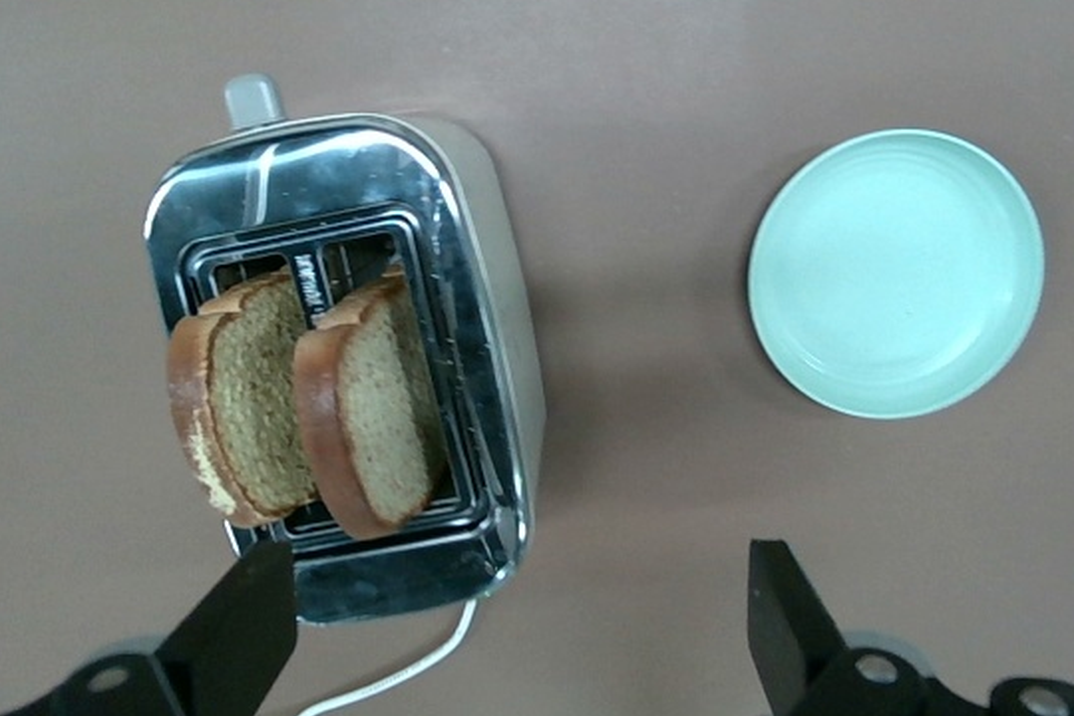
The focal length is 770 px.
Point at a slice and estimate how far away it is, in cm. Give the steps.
Position in the image: (370, 420)
Endpoints: (340, 303), (396, 529)
Apparent size = √((396 - 340)² + (529 - 303)²) = 233 px
Real size ≈ 10.4 cm
Depth = focal length × real size / apparent size = 770 × 10.4 / 233 = 34.4 cm
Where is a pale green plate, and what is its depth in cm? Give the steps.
Position in the image: (895, 267)
Endpoints: (748, 274), (1043, 274)
Apparent size = 1043 - 748 = 295 px
Real size ≈ 20.0 cm
Depth = focal length × real size / apparent size = 770 × 20.0 / 295 = 52.2 cm
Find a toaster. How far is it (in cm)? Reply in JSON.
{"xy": [339, 197], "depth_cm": 34.5}
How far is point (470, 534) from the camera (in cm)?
37.9
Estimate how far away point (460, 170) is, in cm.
37.9
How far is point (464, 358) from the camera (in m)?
0.363
